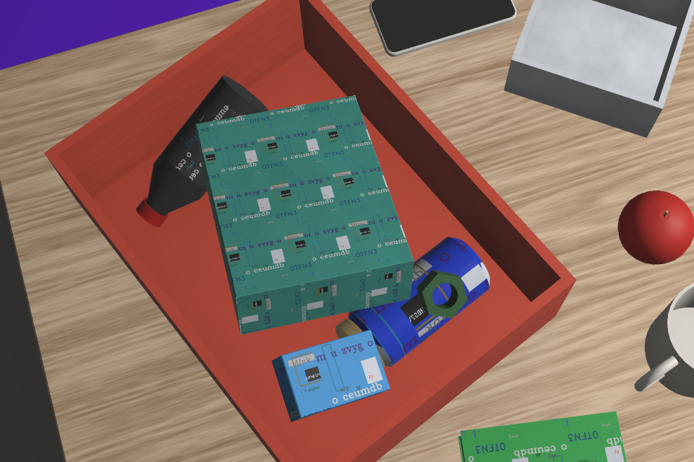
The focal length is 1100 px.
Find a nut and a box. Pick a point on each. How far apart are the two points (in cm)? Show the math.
Nut: at (454, 299), depth ≈ 101.4 cm
Box: at (303, 214), depth ≈ 94.5 cm
Offset across the image ≈ 15.6 cm
Depth offset = 101.4 − 94.5 = 6.9 cm
Total distance = √(offset across the image² + depth offset²) = √(15.6² + 6.9²) = 17.1 cm
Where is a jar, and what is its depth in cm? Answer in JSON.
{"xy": [409, 316], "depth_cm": 102.0}
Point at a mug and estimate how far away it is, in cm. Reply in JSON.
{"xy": [667, 349], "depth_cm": 99.9}
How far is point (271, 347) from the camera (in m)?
1.077
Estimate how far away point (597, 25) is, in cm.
119.2
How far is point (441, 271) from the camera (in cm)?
101.9
